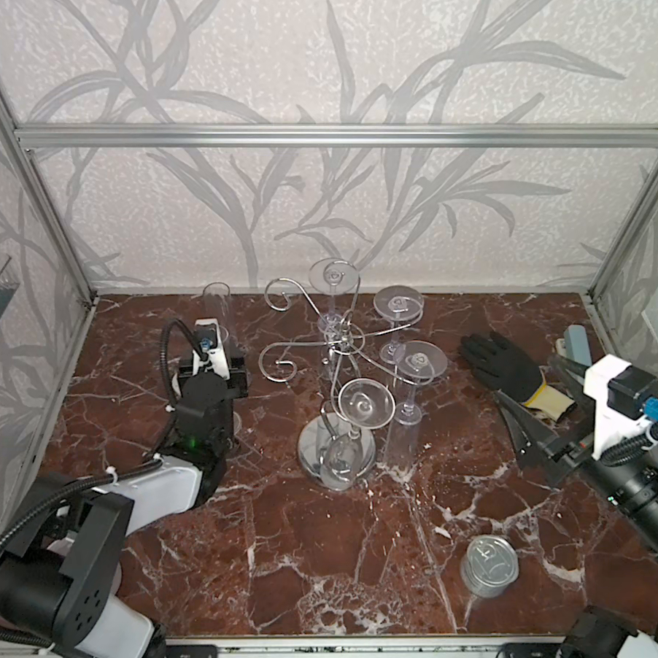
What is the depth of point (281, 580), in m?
0.840
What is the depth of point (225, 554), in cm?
86.7
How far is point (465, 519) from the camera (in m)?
0.899
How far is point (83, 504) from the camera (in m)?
0.506
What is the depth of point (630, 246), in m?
1.146
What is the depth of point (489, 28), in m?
0.857
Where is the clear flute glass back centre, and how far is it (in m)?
(335, 277), 0.768 m
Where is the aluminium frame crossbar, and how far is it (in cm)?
(23, 138), 96.1 cm
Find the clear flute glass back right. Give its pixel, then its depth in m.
(398, 302), 0.771 m
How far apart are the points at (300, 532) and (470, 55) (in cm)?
83.0
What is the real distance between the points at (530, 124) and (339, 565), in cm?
84.0
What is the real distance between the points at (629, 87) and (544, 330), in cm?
48.4
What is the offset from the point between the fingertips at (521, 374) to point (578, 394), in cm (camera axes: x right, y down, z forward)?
6.2, 2.1, 0.3
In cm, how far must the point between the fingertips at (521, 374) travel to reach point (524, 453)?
8.3
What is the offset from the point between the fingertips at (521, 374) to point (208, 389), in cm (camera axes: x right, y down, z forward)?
-35.2, 2.8, 12.9
